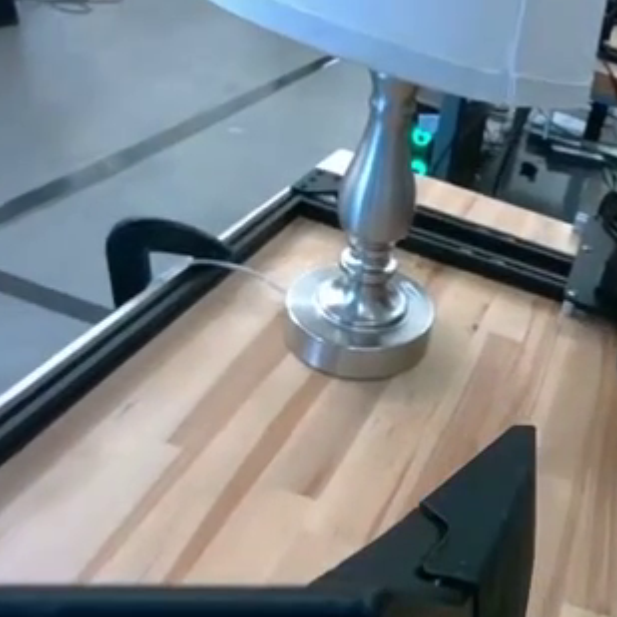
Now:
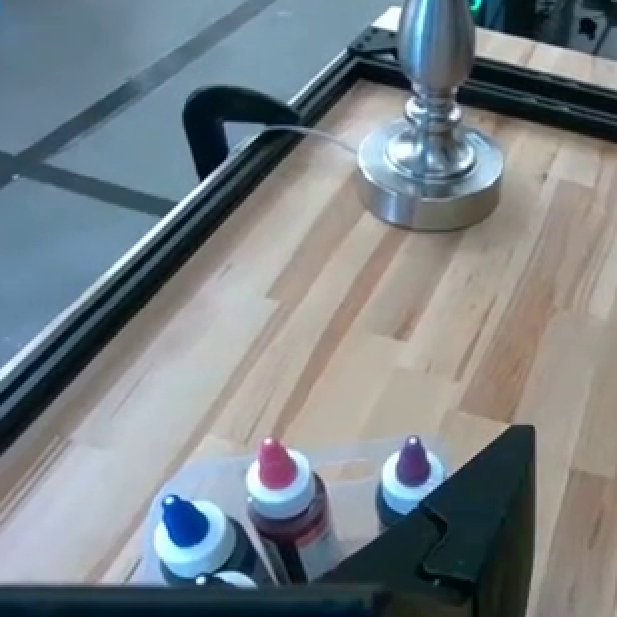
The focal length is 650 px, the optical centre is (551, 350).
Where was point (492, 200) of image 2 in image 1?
[419, 351]
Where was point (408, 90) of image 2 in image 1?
[345, 236]
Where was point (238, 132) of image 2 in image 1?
[164, 263]
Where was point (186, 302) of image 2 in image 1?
[74, 445]
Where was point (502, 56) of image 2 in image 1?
[442, 207]
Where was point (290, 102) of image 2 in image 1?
[223, 237]
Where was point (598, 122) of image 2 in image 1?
[530, 278]
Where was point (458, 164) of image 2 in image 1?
[388, 314]
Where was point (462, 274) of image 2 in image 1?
[382, 426]
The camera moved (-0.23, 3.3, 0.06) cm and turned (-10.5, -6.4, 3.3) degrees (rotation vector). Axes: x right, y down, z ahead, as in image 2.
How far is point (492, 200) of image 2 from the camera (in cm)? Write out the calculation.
In image 1: (419, 351)
Lens distortion: small
With the camera's turn undone = (419, 351) rotated by (10.5, 6.4, -3.3) degrees = (489, 237)
Parallax in y = 237 - 200 = 37 px
Pixels from centre = 237 - 350 = -113 px
Depth = (focal length · move down - pixels from centre · move ahead) / parallax = (650 · 3.3 - (-113) · 0.06) / 37 = (2145 - (-6.78)) / 37 = 2151.78 / 37 = 58.2 cm
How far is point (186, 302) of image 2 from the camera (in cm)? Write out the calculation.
In image 1: (74, 445)
Lens distortion: too large to triangulate
Depth by eye ≈ 46.7 cm
